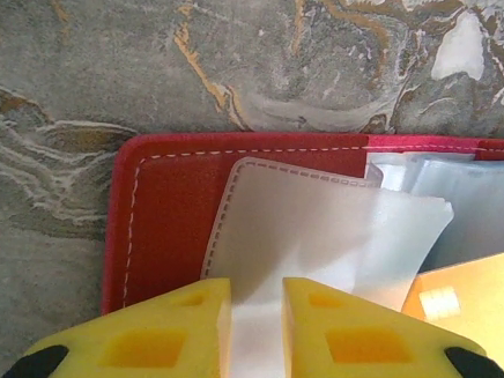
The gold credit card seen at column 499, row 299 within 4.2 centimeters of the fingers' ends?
no

